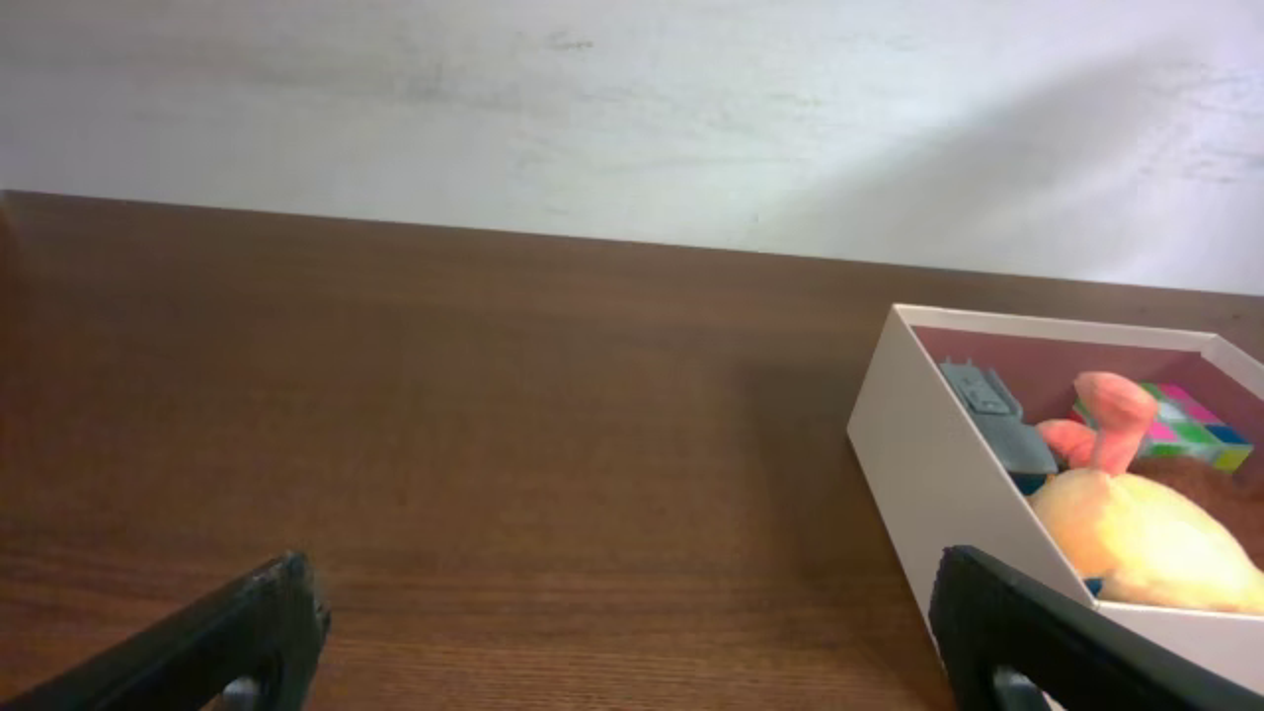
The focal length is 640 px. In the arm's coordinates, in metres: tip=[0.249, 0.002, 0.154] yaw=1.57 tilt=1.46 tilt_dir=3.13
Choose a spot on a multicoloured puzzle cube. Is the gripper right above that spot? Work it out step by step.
Multicoloured puzzle cube: at (1187, 433)
Going straight down, the gripper lands: below the picture
Gap right in the picture ≈ 0.308 m
Gap up in the picture ≈ 0.202 m
Picture right, in the arm's axes = (cos(yaw), sin(yaw)) = (cos(1.57), sin(1.57)) = (0.001, 1.000)
Picture up, in the arm's axes = (-sin(yaw), cos(yaw)) = (-1.000, 0.001)
Move = gap right × picture right + gap up × picture up = 0.308 × (0.001, 1.000) + 0.202 × (-1.000, 0.001) = (-0.202, 0.308) m
Goal = tip + move = (0.249, 0.002) + (-0.202, 0.308) = (0.047, 0.310) m
Length of the move = √((-0.202)² + 0.308²) = 0.368 m
Lined up (within 0.02 m)? 0.368 ≥ 0.02, so no
